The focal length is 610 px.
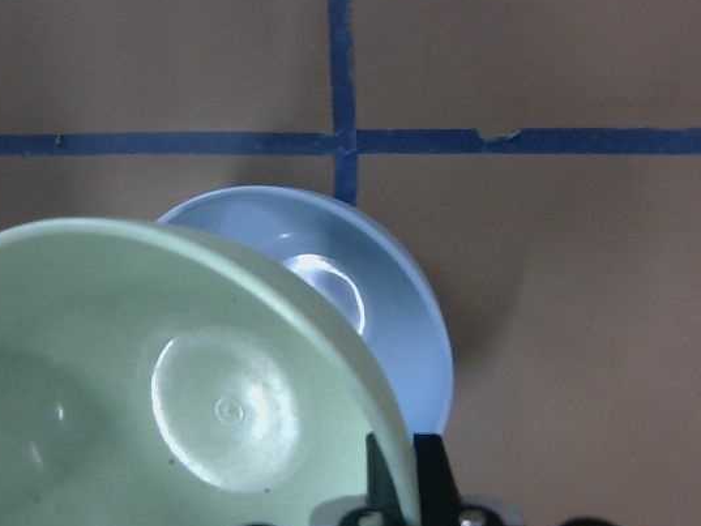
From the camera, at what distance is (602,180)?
23.0 centimetres

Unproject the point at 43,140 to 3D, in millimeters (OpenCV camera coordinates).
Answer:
(-144, -58, 285)

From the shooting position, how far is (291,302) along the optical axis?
0.126 meters

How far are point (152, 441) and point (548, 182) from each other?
0.169 m

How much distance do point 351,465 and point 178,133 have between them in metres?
0.171

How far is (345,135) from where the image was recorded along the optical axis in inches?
9.82

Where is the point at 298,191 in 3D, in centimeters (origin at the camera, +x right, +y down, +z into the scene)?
(-2.1, -2.9, 24.7)

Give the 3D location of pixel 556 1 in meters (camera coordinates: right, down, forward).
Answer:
(0.074, -0.094, 0.216)

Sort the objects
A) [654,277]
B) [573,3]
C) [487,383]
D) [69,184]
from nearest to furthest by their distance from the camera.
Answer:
[573,3] < [654,277] < [487,383] < [69,184]

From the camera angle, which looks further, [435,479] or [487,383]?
[487,383]

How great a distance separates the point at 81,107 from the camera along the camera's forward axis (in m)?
0.276

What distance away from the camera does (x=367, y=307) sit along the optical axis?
0.256 metres

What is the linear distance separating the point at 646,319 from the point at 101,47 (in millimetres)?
257

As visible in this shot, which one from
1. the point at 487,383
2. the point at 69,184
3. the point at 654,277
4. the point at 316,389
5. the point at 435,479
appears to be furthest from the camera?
the point at 69,184

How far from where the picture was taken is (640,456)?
25.8cm

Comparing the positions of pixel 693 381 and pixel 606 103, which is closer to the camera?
pixel 606 103

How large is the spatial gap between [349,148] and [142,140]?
0.096 m

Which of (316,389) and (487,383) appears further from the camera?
(487,383)

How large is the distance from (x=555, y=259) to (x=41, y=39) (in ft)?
0.799

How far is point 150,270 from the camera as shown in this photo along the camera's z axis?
0.150 m

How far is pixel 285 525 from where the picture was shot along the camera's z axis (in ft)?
0.581

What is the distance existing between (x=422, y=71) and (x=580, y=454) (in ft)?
0.580

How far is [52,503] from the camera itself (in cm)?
17.2
